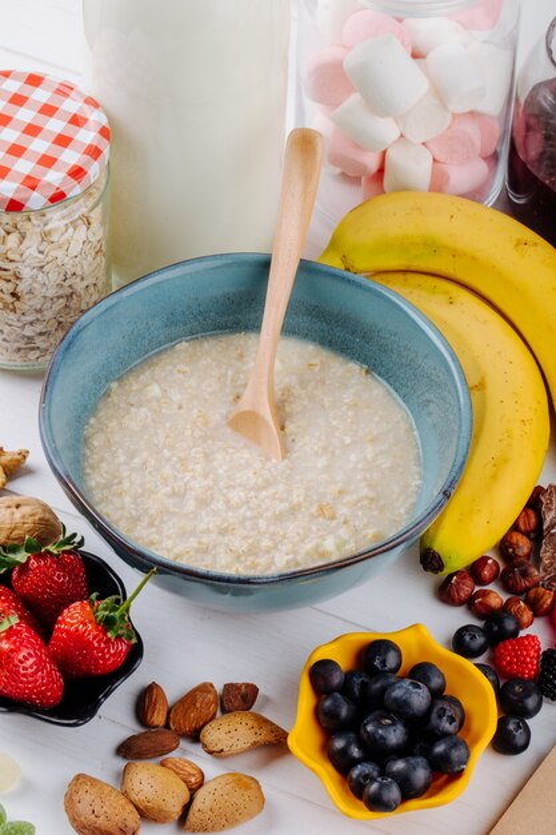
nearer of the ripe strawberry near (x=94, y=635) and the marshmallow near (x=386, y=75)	The ripe strawberry
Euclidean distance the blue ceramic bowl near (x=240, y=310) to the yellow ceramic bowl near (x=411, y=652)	16.3 centimeters
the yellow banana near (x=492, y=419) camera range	82.6 centimeters
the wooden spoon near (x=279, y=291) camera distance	82.1 centimeters
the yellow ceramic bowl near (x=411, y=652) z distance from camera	77.8 centimeters
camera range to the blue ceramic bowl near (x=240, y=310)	85.5 centimeters
